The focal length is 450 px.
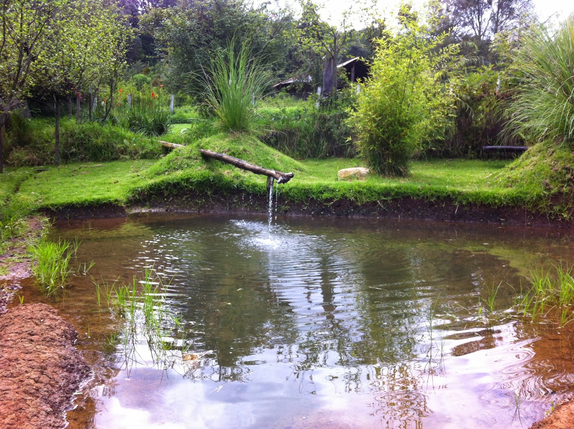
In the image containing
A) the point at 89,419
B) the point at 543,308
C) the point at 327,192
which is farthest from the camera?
the point at 327,192

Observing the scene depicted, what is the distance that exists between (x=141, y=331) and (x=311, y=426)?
5.18 ft

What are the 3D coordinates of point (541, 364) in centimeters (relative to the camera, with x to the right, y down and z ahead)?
(162, 96, 286)

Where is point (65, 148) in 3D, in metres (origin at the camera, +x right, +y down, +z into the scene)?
(-5.54, -1.66, 11.19)

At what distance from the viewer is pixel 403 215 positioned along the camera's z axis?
25.2 feet

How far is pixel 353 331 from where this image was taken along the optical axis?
3340 mm

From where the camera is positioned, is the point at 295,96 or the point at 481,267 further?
the point at 295,96

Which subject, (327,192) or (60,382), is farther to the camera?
(327,192)

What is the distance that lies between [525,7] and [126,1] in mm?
27470

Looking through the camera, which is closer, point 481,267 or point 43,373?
point 43,373

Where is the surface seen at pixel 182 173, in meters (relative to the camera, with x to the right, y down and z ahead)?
(-1.96, -0.77, 8.36)

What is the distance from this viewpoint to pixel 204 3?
13.3m

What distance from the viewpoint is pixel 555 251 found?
221 inches

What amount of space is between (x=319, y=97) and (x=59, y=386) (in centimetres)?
1233

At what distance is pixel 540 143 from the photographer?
26.0ft

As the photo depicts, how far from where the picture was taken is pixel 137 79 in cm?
2502

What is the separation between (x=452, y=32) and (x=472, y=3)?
2536 mm

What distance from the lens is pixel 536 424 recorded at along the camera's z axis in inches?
88.8

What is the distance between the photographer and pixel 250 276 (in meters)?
4.57

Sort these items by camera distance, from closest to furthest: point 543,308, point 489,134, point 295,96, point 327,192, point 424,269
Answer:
point 543,308, point 424,269, point 327,192, point 489,134, point 295,96

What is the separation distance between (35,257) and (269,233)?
2.97 metres

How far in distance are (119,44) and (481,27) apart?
26.4m

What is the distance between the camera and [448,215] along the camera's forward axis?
750cm
